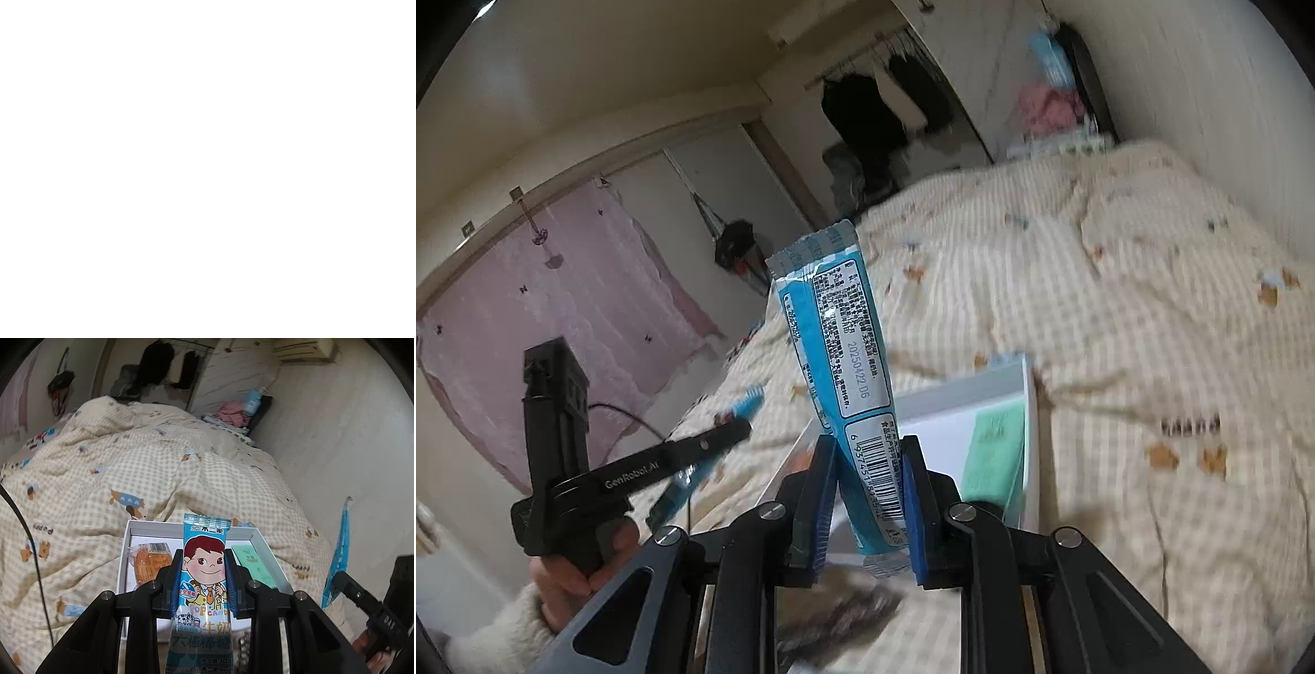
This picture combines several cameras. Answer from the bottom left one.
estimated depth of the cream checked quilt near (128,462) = 12.9in
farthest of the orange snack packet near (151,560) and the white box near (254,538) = The white box
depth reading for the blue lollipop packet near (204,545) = 4.5in
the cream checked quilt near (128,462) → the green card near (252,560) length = 13.4in
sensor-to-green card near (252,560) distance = 11.4in
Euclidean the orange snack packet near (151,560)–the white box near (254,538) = 9.0in
